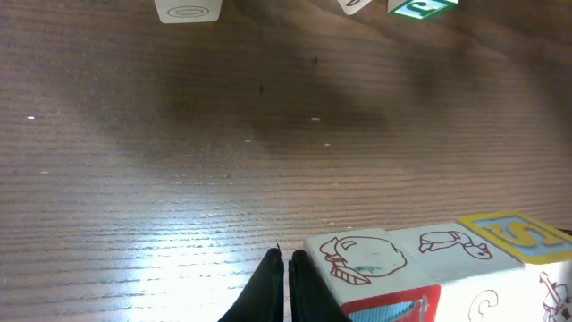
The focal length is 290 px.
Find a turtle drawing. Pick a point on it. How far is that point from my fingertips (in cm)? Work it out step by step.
Where the fingertips would meet: at (284, 264), depth ≈ 9.5 cm
Turtle drawing: at (364, 258), depth ≈ 8.7 cm
Forward = object depth − fingertip depth = 8.7 − 9.5 = -0.8 cm
Right of the fingertips ≈ 2.4 cm
Down from the fingertips ≈ -0.5 cm
Straight-line distance = √(forward² + right² + down²) = √((-0.8)² + 2.4² + (-0.5)²) = 2.6 cm
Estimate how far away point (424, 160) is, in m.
0.208
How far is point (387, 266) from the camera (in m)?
0.084
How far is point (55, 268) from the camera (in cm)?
14.6
